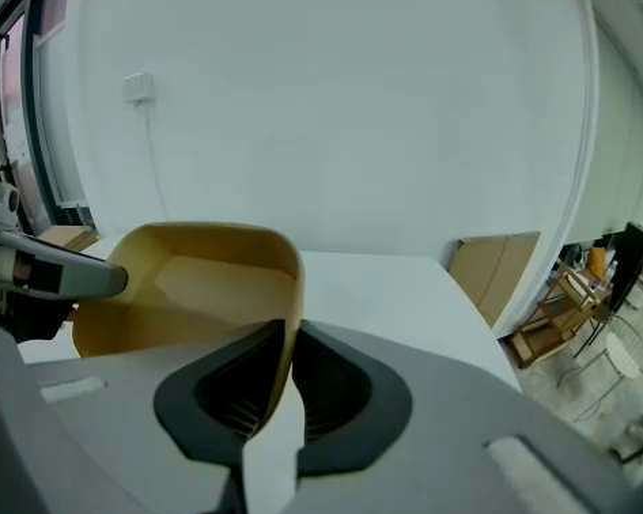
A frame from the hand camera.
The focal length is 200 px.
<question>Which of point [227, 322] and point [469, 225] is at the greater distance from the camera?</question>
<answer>point [469, 225]</answer>
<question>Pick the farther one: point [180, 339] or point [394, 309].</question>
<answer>point [394, 309]</answer>
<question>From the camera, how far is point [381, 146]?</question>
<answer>51.2 cm</answer>
